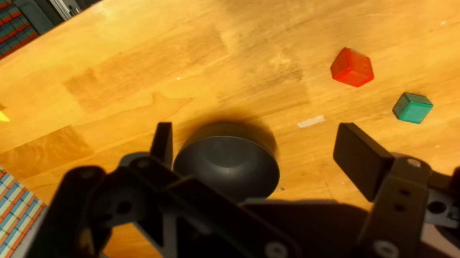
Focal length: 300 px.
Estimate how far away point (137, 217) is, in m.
0.115
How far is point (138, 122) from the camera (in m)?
0.526
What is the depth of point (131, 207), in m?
0.114
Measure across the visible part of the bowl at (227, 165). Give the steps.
Real span: about 15.9 cm
Opposite edges: (189, 137), (278, 179)
Span in the image = sqrt((278 - 189)^2 + (179 - 137)^2) = 98 px
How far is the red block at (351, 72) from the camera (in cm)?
39.7
